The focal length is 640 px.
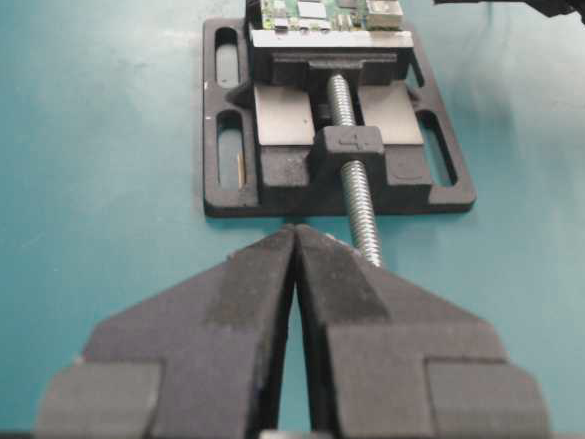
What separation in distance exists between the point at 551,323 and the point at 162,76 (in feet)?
0.990

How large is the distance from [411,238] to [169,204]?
0.475 ft

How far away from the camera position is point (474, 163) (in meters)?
0.424

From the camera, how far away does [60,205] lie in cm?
36.9

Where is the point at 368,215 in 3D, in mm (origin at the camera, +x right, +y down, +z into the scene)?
(37, -2, 315)

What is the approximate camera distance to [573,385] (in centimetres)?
32.7

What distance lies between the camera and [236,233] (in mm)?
368

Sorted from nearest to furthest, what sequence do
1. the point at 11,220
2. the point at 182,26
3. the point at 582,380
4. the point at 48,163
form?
the point at 582,380
the point at 11,220
the point at 48,163
the point at 182,26

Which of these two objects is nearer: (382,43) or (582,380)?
(582,380)

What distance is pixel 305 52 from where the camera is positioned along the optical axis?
0.400m

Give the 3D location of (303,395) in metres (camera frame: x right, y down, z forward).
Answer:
(0.005, 0.086, 0.311)

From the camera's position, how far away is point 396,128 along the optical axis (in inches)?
15.48

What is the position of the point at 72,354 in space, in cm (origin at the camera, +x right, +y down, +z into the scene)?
(-10.9, 6.7, 31.1)

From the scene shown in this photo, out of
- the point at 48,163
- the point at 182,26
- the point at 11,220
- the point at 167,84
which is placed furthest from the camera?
the point at 182,26

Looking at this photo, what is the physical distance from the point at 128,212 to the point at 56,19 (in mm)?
210

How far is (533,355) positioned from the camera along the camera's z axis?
33.6cm

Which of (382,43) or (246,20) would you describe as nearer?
(382,43)

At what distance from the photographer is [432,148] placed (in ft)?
1.414

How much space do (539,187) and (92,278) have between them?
0.283m

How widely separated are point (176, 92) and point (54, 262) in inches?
6.26

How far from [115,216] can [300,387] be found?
14.6 centimetres

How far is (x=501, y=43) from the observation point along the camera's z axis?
517mm

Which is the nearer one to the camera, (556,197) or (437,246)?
(437,246)
